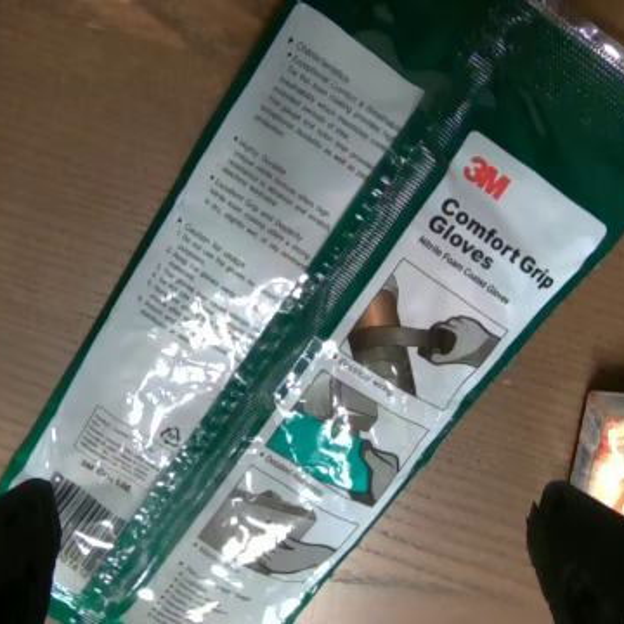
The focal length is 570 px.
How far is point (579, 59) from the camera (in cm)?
17.5
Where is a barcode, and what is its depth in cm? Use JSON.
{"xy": [91, 526], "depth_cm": 22.4}
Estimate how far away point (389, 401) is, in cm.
20.1
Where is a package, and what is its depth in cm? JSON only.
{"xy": [446, 141], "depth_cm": 17.9}
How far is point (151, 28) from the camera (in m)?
0.185
